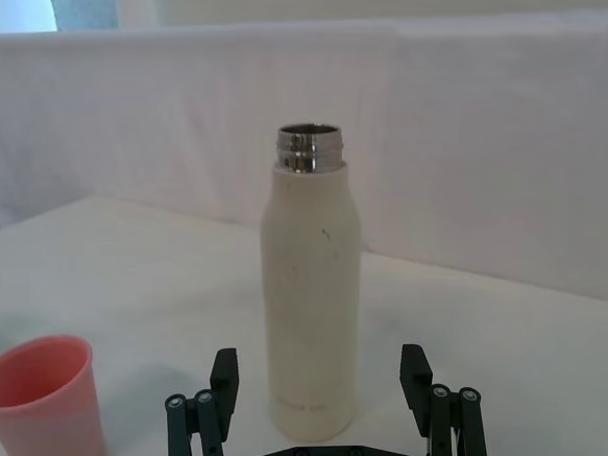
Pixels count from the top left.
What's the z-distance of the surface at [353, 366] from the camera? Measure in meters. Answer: ~0.30 meters
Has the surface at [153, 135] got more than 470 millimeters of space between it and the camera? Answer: yes
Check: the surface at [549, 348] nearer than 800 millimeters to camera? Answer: yes
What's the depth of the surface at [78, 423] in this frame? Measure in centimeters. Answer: ~27 centimeters
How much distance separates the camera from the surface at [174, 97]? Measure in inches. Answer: ~24 inches
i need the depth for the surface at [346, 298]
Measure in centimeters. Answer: ~27 centimeters
